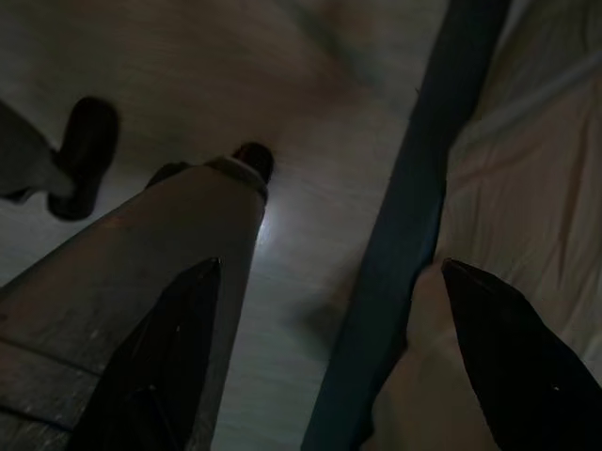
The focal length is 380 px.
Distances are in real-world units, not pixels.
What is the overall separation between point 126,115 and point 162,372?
0.587m

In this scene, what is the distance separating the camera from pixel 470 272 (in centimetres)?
10.3

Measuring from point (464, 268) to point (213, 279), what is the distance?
2.76 inches

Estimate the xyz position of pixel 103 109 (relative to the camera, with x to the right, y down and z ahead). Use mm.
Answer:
(-312, -165, 563)

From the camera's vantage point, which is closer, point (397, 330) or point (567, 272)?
point (567, 272)

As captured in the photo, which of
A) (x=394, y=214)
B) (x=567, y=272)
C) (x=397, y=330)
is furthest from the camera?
(x=394, y=214)

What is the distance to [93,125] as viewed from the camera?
55.4cm

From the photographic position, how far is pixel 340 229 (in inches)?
24.43

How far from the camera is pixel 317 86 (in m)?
0.575

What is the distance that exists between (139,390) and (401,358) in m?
0.451

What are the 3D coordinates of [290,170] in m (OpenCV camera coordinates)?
(-0.032, -0.076, 0.595)

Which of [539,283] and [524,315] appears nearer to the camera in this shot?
[524,315]

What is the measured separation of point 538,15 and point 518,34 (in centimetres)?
2.6

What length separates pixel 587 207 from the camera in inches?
10.45

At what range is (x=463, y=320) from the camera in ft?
0.338

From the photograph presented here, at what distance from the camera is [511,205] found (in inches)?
13.31

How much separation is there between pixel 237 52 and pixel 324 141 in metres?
0.185

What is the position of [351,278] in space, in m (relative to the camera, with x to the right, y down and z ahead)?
(0.070, 0.102, 0.645)

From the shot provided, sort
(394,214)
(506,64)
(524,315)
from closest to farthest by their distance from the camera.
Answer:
(524,315) < (506,64) < (394,214)

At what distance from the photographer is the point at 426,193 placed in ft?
1.706

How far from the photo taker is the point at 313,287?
2.124ft

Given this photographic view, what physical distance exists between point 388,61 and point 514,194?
33.2cm
